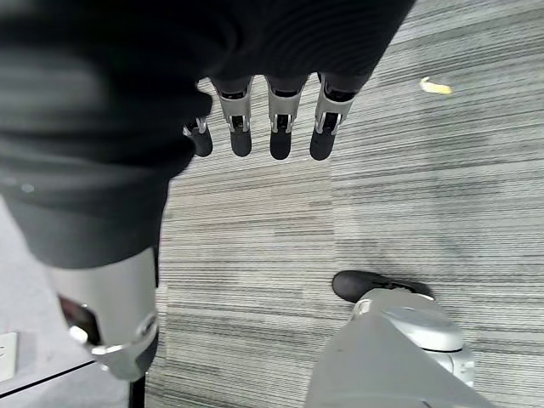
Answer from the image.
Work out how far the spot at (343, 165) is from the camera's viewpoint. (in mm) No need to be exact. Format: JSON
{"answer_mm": 637}
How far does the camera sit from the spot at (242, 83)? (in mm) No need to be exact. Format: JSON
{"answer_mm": 122}
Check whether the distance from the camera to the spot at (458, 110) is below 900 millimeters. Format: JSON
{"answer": true}
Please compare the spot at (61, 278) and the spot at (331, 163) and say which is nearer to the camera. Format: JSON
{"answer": "spot at (61, 278)"}
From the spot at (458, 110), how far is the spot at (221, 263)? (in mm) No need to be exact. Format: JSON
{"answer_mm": 648}
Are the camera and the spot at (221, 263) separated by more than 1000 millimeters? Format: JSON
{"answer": false}
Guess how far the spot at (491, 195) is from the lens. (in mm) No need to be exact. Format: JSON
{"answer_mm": 523}
